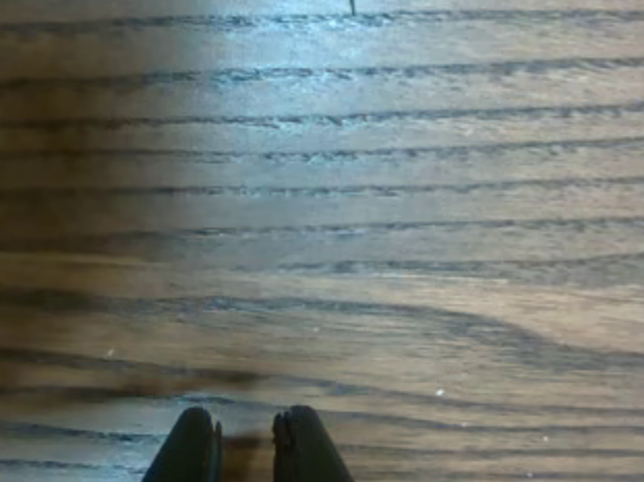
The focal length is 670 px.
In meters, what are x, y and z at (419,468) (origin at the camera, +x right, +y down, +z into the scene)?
(0.016, 0.040, 0.122)

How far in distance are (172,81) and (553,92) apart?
0.062 m

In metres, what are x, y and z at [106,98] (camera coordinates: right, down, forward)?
(-0.032, -0.021, 0.095)

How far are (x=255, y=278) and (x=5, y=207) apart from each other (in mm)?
39

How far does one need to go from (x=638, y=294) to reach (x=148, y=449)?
89 millimetres

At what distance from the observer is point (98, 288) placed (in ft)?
0.328

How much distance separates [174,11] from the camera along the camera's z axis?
0.095 meters

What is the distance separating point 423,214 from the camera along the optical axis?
0.112 meters

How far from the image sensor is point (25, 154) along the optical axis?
0.093 metres

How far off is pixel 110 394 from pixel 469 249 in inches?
2.47

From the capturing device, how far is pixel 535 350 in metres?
0.123

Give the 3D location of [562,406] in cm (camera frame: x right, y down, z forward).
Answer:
(4.2, 2.9, 12.7)

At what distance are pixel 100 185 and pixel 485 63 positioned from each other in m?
0.063

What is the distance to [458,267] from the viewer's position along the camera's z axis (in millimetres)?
116

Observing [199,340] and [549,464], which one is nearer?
[199,340]

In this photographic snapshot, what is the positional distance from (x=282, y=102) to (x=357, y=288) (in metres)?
0.033

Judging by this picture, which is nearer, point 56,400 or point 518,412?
point 56,400

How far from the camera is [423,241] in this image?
11.3cm

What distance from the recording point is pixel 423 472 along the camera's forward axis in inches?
4.82

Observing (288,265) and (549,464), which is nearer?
(288,265)

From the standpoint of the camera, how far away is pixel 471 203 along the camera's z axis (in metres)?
0.114
